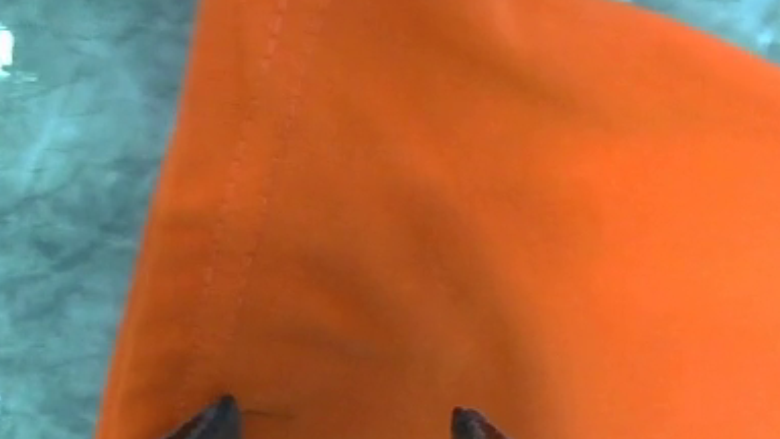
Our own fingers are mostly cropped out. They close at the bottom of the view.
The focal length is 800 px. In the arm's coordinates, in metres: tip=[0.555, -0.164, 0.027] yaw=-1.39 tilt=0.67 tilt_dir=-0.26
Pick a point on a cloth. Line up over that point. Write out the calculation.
Cloth: at (460, 179)
Spot straight below the gripper: (328, 404)
Error right in the image ~ 0.025 m
Error up in the image ~ 0.044 m
Image right, in the arm's axes = (cos(yaw), sin(yaw)) = (cos(-1.39), sin(-1.39)) = (0.180, -0.984)
Image up, in the arm's axes = (-sin(yaw), cos(yaw)) = (0.984, 0.180)
Move = error right * image right + error up * image up = 0.025 * (0.180, -0.984) + 0.044 * (0.984, 0.180) = (0.048, -0.017) m
Goal = tip + move = (0.555, -0.164) + (0.048, -0.017) = (0.603, -0.181) m
Length of the move = sqrt(0.048**2 + (-0.017)**2) = 0.051 m
Lined up to begin with (within 0.02 m)? 0.051 >= 0.02, so no
